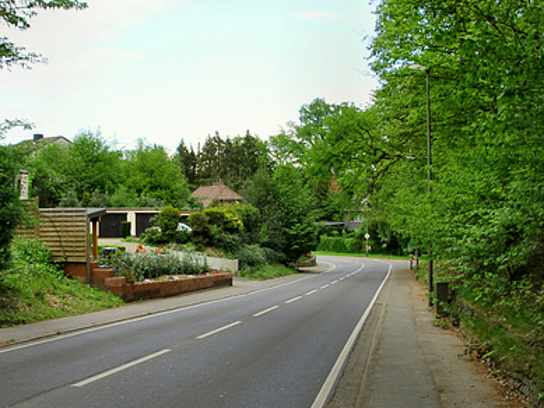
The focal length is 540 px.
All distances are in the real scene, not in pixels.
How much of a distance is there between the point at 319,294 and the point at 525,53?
20701mm

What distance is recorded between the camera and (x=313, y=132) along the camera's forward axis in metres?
28.5

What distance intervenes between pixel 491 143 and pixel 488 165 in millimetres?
816

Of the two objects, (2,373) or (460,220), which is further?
(460,220)

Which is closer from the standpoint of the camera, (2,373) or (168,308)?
(2,373)

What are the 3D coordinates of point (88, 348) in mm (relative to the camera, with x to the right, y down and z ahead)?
(-3486, 2754, 10002)

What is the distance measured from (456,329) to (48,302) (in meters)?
11.0

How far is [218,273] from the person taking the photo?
91.2 ft

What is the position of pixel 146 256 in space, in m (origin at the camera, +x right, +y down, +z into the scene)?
(-5.29, 2.20, 22.29)

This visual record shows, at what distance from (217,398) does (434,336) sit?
792 centimetres

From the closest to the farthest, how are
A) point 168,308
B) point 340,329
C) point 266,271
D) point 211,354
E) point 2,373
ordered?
point 2,373
point 211,354
point 340,329
point 168,308
point 266,271

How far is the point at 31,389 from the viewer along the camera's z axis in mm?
6943

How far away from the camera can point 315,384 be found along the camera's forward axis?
792 cm

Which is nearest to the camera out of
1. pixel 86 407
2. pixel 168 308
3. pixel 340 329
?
pixel 86 407

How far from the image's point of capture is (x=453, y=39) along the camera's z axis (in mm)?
6883

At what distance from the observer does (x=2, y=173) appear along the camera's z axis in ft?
41.5

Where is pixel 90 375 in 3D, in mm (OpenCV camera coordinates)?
(-2713, 2556, 7842)

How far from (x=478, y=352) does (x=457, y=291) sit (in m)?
5.07

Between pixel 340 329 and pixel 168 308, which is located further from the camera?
pixel 168 308

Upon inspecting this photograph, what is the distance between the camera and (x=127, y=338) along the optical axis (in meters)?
11.2

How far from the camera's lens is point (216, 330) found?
41.6ft

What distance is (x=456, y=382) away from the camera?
835 cm

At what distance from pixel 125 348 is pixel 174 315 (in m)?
5.59
